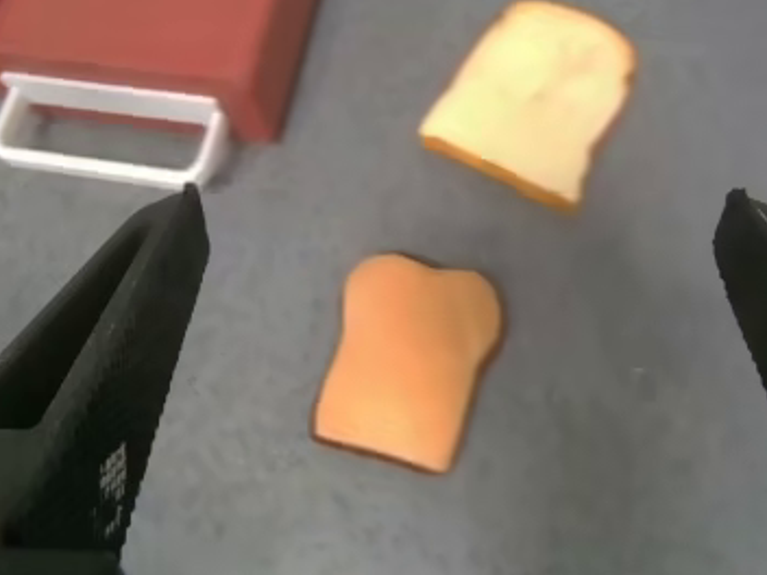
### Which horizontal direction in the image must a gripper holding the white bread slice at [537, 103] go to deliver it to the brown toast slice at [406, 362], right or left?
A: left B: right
A

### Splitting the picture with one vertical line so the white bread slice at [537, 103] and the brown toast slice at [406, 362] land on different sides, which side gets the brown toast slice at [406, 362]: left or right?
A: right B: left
B

